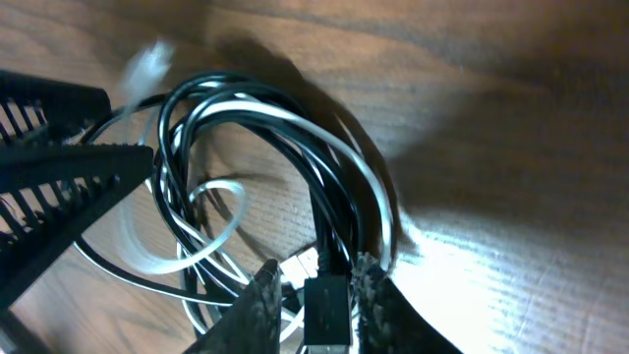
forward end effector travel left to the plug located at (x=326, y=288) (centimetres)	0.5
